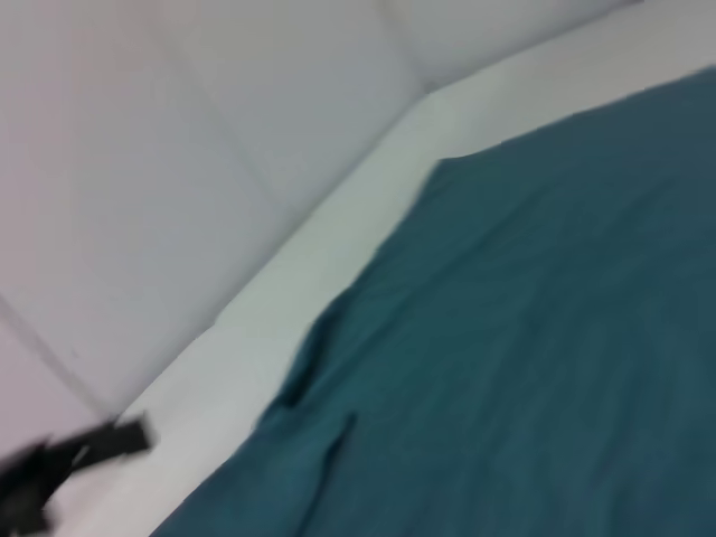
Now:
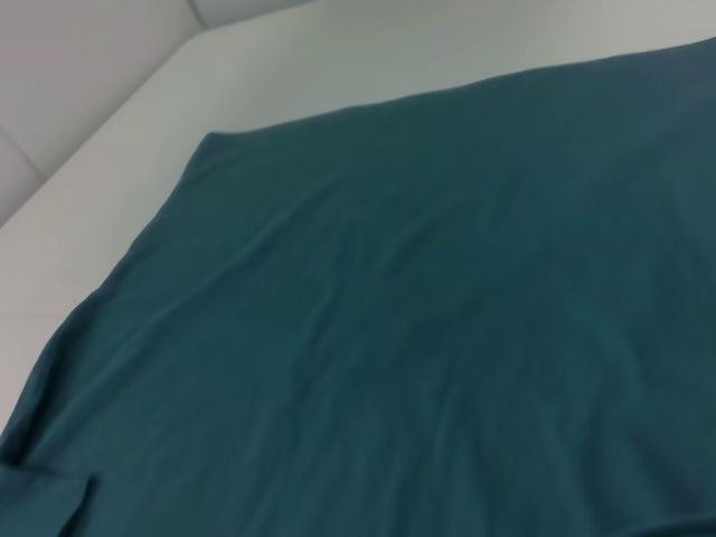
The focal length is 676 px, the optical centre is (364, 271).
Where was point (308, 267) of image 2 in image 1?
[534, 243]
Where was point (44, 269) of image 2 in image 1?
[306, 280]
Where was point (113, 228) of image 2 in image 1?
[360, 244]
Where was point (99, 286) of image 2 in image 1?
[349, 285]
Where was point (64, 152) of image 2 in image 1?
[318, 199]
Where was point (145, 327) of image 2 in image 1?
[391, 306]
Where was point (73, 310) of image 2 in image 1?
[331, 301]
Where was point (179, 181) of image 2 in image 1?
[415, 201]
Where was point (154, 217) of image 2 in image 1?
[394, 230]
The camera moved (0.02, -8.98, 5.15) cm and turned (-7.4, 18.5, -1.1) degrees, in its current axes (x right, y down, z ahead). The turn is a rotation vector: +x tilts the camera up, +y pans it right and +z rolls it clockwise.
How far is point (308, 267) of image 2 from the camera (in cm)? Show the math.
Match in image 1: (534, 243)
Lens distortion: small
With the camera's turn undone = (534, 243) rotated by (7.4, -18.5, 1.1) degrees = (314, 157)
Disparity in y = 157 - 267 = -110 px
Pixels from centre = 157 - 271 = -114 px
Depth = (focal length * move down - pixels from centre * move ahead) / disparity = (676 * (-8.98) - (-114) * 5.15) / (-110) = (-6070.48 - (-587.1)) / (-110) = -5483.38 / (-110) = 49.8 cm
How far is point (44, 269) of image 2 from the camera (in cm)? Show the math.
Match in image 1: (306, 280)
Lens distortion: small
With the camera's turn undone = (306, 280) rotated by (7.4, -18.5, 1.1) degrees = (71, 185)
Disparity in y = 185 - 269 = -84 px
Pixels from centre = 185 - 271 = -86 px
Depth = (focal length * move down - pixels from centre * move ahead) / disparity = (676 * (-8.98) - (-86) * 5.15) / (-84) = (-6070.48 - (-442.9)) / (-84) = -5627.58 / (-84) = 67.0 cm
